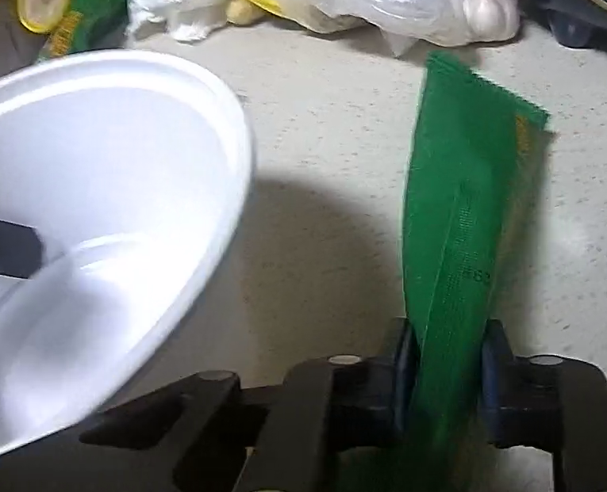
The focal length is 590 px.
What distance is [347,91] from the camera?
0.30m

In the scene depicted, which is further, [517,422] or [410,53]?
[410,53]

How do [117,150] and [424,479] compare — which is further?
[117,150]

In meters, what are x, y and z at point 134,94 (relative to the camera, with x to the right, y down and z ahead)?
(-0.056, -0.047, 0.183)

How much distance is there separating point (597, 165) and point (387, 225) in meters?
0.09

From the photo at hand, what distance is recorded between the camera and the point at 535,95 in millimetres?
265

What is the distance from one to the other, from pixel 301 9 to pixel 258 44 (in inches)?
1.52

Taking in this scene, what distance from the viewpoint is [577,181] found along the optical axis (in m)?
0.22

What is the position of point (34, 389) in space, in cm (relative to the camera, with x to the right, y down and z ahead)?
(-9.4, 4.9, 18.5)

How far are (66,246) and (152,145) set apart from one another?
59 millimetres

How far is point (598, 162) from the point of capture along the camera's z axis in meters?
0.22

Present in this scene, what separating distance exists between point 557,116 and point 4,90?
0.23 meters

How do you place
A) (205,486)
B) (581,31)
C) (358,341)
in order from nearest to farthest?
(205,486)
(358,341)
(581,31)

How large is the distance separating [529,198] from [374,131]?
8.1 centimetres

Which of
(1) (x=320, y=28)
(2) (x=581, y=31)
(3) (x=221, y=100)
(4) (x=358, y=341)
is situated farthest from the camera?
(1) (x=320, y=28)

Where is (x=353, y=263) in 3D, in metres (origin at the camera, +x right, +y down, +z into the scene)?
(0.018, 0.006, 0.212)

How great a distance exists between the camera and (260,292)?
211mm

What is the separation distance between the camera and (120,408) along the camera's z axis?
8.4 cm

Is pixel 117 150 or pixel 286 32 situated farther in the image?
pixel 286 32

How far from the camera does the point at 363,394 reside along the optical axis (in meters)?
0.10

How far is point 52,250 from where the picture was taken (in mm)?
213

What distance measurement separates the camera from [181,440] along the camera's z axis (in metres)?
0.07

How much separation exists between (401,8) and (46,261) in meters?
0.20
